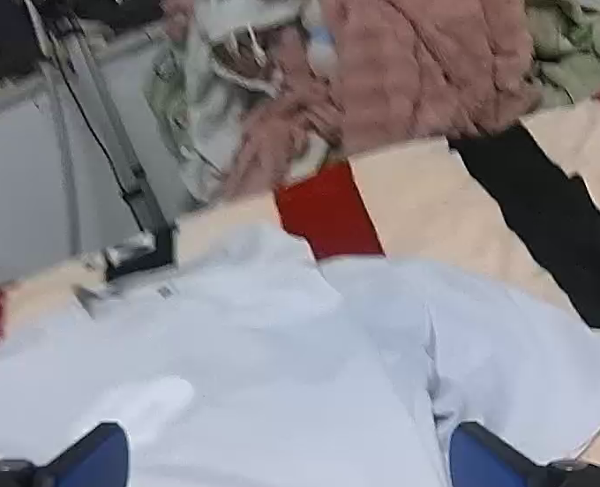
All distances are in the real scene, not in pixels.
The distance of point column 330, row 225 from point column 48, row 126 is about 137.7 cm.
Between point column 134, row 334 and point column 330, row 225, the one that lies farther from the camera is point column 330, row 225.
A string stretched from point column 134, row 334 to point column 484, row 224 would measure 32.0 cm.
